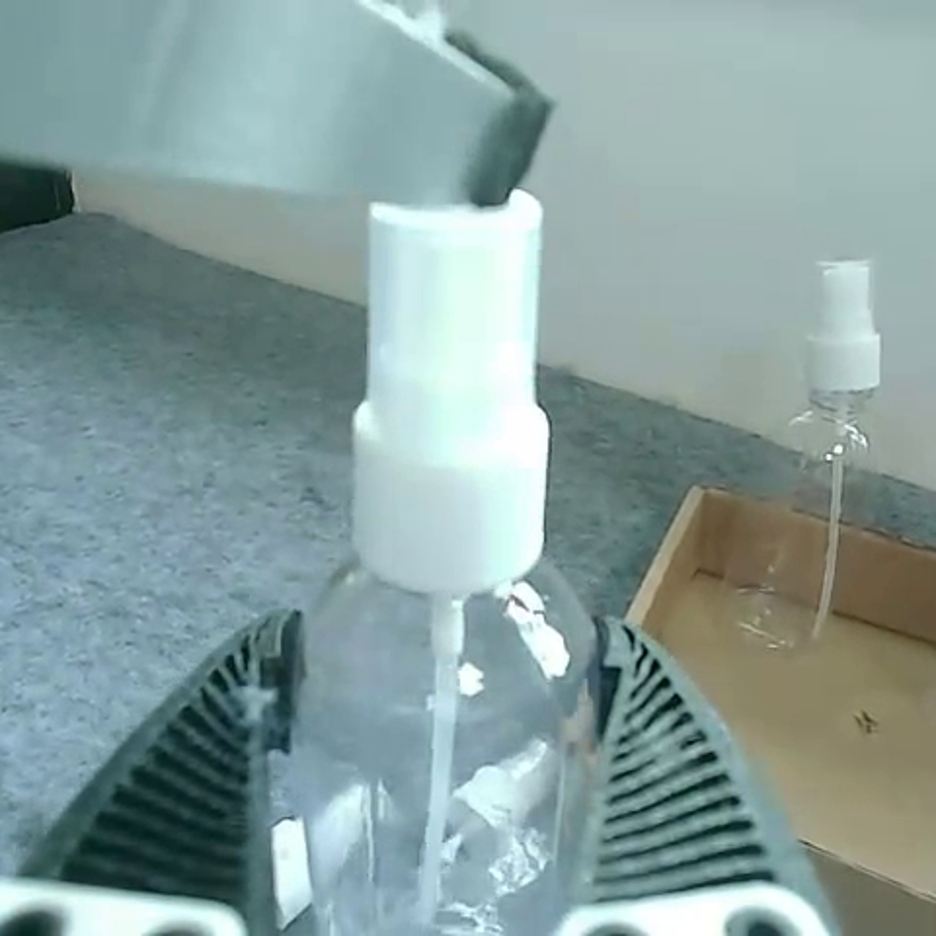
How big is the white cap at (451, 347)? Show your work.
Real size: about 4.4 cm
Endpoints: (451, 209), (451, 595)
Apparent size = 595 - 209 = 386 px
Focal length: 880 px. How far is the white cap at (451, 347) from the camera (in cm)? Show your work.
Distance from the camera = focal length * real size / apparent size = 880 * 4.4 / 386 = 10.0 cm
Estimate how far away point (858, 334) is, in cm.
28.2
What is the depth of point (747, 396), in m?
0.48
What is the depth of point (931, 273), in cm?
41.2
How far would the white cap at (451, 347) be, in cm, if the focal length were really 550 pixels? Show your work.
Distance from the camera = focal length * real size / apparent size = 550 * 4.4 / 386 = 6.3 cm
